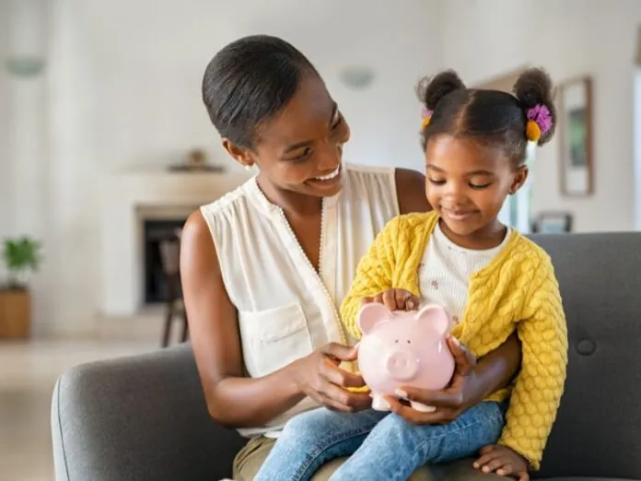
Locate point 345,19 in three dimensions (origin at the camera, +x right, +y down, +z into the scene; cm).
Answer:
(22, -188, 824)

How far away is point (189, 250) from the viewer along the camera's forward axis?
164 centimetres

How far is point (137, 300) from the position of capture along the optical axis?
817cm

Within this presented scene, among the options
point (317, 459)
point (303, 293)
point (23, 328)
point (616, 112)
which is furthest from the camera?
point (23, 328)

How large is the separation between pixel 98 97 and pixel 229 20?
4.22 ft

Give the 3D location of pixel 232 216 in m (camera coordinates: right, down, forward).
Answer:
(-0.15, -0.04, 1.66)

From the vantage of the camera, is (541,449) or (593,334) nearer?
(541,449)

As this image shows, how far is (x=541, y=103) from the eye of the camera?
4.81ft

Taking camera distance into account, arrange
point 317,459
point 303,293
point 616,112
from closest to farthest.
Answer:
1. point 317,459
2. point 303,293
3. point 616,112

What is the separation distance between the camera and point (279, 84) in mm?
1510

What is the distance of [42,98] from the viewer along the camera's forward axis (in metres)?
8.14

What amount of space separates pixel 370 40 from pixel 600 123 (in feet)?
10.5

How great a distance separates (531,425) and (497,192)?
0.33 m

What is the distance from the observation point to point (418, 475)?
127 centimetres

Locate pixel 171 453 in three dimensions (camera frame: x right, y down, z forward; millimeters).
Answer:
(-258, 369, 1671)

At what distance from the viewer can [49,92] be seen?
320 inches

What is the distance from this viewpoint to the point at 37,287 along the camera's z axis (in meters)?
8.20

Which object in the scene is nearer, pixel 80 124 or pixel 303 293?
pixel 303 293

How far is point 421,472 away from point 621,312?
2.28 ft

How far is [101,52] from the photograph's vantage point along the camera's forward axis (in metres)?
8.10

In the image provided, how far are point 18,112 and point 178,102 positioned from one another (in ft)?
4.44

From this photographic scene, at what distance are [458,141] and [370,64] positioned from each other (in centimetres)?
703
